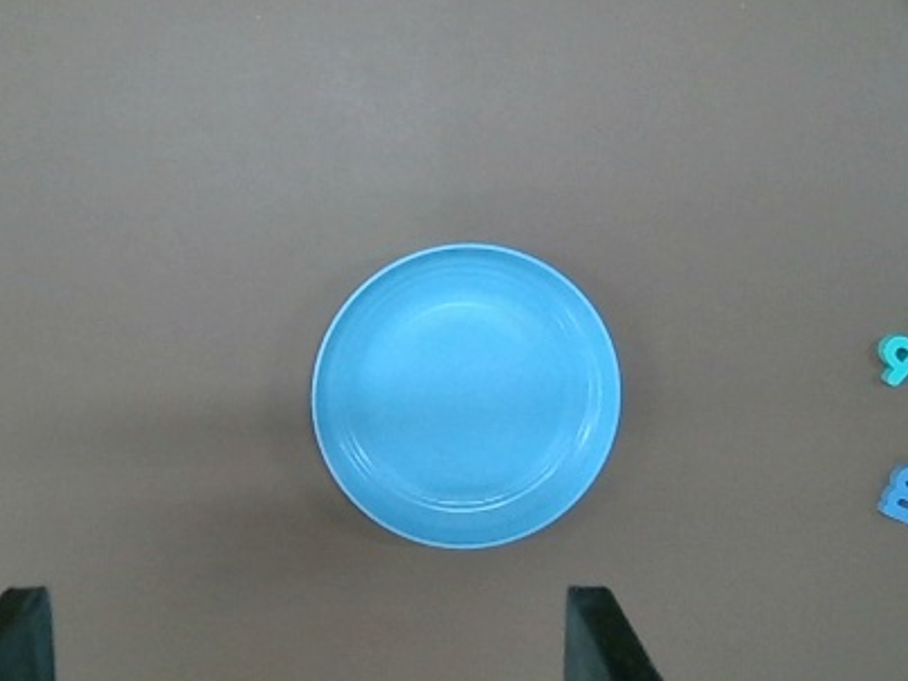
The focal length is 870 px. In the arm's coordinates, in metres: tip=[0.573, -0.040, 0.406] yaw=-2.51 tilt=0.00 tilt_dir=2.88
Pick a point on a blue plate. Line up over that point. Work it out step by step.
Blue plate: at (466, 369)
Where the gripper would land: (350, 319)
Gap right in the image ~ 0.075 m
Gap up in the image ~ -0.036 m
Image right, in the arm's axes = (cos(yaw), sin(yaw)) = (cos(-2.51), sin(-2.51)) = (-0.807, -0.590)
Image up, in the arm's axes = (-sin(yaw), cos(yaw)) = (0.590, -0.807)
Move = gap right * image right + gap up * image up = 0.075 * (-0.807, -0.590) + (-0.036) * (0.590, -0.807) = (-0.082, -0.015) m
Goal = tip + move = (0.573, -0.040) + (-0.082, -0.015) = (0.491, -0.055) m
Length of the move = sqrt((-0.082)**2 + (-0.015)**2) = 0.083 m
Already lined up (within 0.02 m)? 0.083 >= 0.02, so no
